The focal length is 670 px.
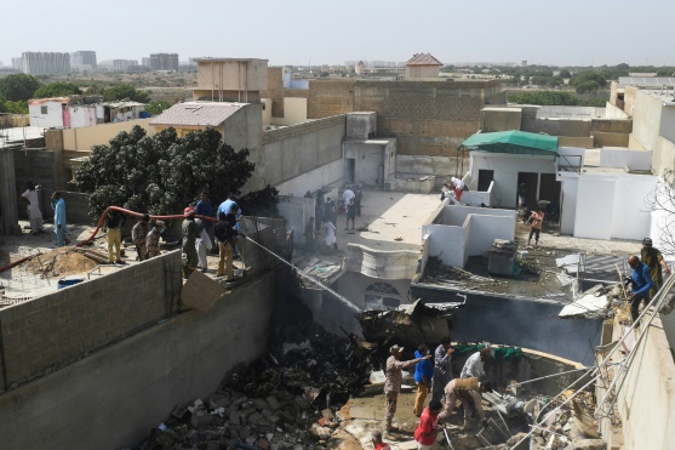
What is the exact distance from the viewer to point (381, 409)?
12598mm

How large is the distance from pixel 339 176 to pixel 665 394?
2077 centimetres

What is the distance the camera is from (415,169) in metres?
28.3

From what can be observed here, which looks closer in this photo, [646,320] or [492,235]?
[646,320]

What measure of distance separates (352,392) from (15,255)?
7.45 metres

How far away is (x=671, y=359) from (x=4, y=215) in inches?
545

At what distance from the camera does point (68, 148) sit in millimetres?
18096

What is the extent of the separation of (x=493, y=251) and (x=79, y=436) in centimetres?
1010

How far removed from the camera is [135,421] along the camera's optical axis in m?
11.0

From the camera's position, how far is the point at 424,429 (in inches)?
411

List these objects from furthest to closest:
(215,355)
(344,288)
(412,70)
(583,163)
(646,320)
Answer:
1. (412,70)
2. (583,163)
3. (344,288)
4. (215,355)
5. (646,320)

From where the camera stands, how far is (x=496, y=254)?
16053 millimetres

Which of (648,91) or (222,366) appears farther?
(648,91)

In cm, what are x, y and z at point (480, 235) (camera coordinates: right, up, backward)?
(371, -28, -1767)

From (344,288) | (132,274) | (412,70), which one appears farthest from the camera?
(412,70)

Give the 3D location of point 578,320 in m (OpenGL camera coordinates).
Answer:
(4.80, -1.90, -13.69)

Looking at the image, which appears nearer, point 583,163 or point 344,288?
point 344,288

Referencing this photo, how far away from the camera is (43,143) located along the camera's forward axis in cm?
1790

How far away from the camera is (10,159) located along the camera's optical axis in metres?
15.4

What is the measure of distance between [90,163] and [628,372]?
1211 centimetres

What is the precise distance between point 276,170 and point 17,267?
869 centimetres

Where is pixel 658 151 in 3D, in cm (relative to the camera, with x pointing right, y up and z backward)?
(950, 220, -2031)

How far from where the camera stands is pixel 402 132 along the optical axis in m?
28.9
